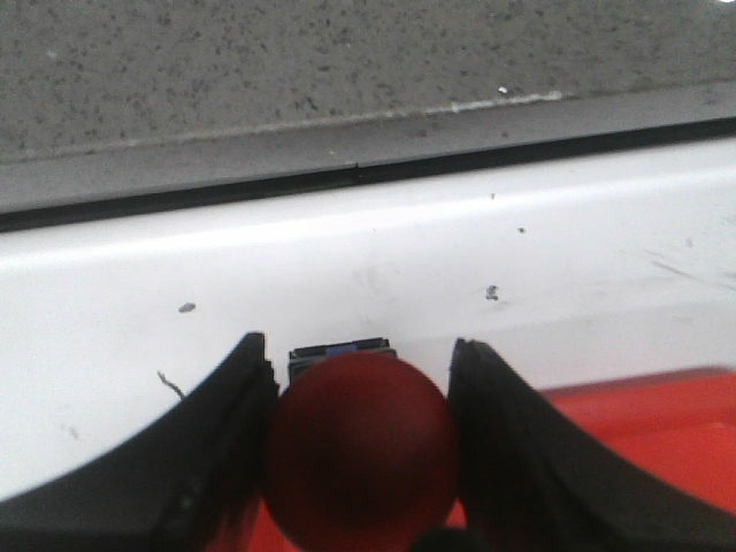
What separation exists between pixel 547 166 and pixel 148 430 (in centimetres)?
24.5

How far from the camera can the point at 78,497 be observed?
65mm

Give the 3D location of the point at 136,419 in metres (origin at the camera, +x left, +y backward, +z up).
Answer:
(0.105, -0.255, -0.076)

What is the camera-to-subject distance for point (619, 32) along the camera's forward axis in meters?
0.193

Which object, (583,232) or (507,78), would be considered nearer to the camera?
(507,78)

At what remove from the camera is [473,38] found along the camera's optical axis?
0.191 metres

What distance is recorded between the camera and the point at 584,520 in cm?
6.6

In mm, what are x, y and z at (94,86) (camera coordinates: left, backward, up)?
(89, -184, 53)

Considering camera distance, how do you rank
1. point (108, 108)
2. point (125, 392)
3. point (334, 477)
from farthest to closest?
point (125, 392)
point (108, 108)
point (334, 477)

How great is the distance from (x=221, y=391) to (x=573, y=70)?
0.158 m

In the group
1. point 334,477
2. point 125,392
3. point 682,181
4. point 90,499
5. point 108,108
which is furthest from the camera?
point 682,181

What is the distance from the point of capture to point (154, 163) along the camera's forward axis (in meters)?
0.196

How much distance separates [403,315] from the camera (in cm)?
26.7

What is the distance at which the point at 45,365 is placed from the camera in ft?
0.848

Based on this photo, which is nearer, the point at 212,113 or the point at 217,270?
the point at 212,113

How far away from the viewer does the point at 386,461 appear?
9.9 centimetres

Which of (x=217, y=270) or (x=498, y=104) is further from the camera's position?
(x=217, y=270)

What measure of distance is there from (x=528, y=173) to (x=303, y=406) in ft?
0.690

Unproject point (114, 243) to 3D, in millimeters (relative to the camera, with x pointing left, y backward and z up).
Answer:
(121, -270, 3)

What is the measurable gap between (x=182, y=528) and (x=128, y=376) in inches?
8.43

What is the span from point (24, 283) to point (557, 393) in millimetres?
250

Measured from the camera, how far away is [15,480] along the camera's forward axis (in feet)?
0.816

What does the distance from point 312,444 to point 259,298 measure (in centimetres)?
17.2
